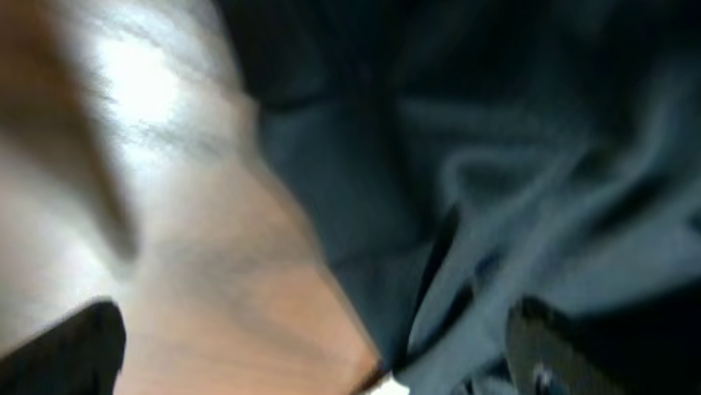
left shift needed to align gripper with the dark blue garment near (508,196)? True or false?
false
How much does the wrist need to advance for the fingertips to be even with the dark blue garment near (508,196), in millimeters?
33 mm
